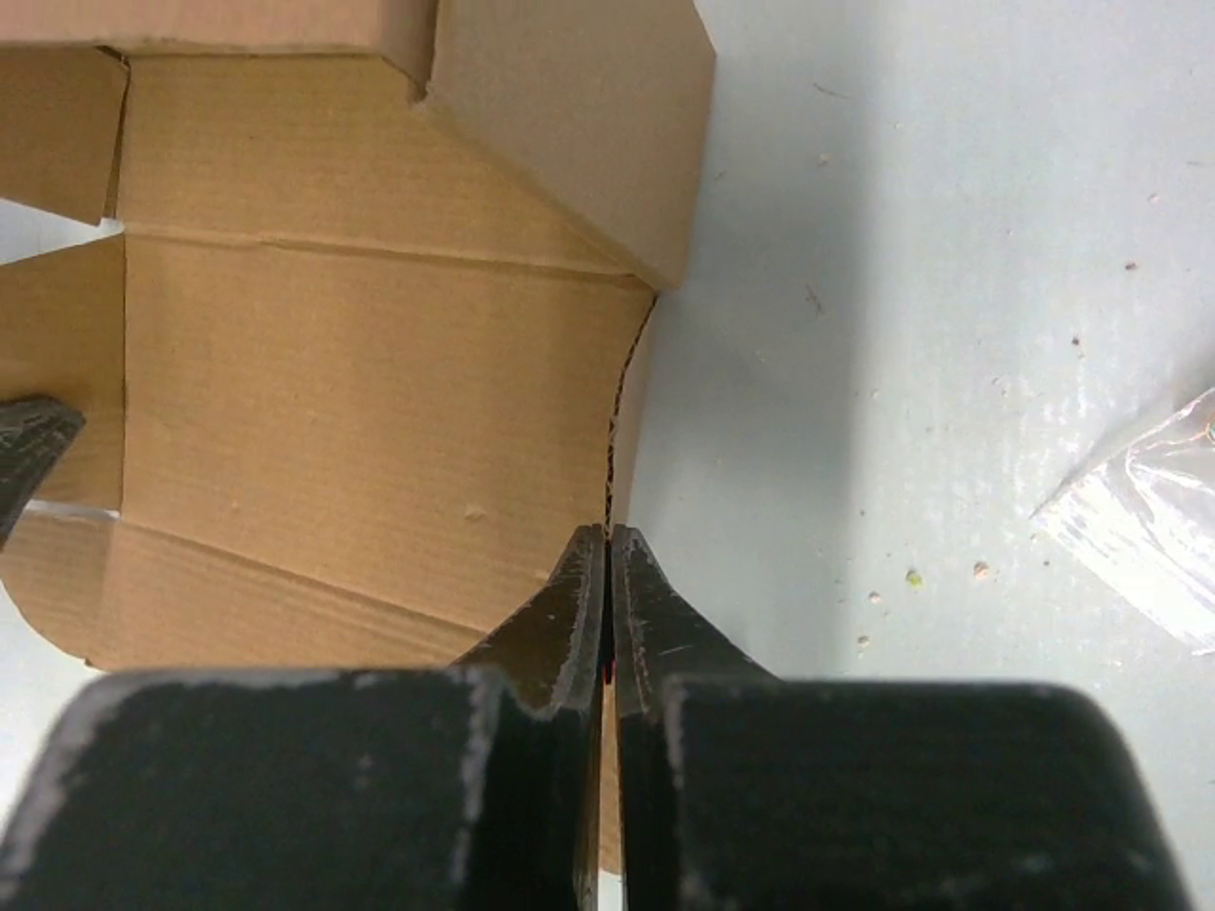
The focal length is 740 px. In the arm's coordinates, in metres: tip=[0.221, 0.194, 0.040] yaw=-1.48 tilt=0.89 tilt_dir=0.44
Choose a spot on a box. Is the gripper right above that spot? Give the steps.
Box: at (348, 346)
Where the gripper would land: (659, 516)
Gap right in the image ≈ -0.087 m
Gap up in the image ≈ 0.043 m
Image right, in the arm's axes = (cos(yaw), sin(yaw)) = (cos(-1.48), sin(-1.48)) = (0.091, -0.996)
Image up, in the arm's axes = (-sin(yaw), cos(yaw)) = (0.996, 0.091)
Move = gap right · image right + gap up · image up = -0.087 · (0.091, -0.996) + 0.043 · (0.996, 0.091) = (0.035, 0.091) m
Target = tip + move = (0.221, 0.194) + (0.035, 0.091) = (0.256, 0.285) m
Length of the move = √(0.035² + 0.091²) = 0.097 m
Lined up (within 0.02 m)? 0.097 ≥ 0.02, so no
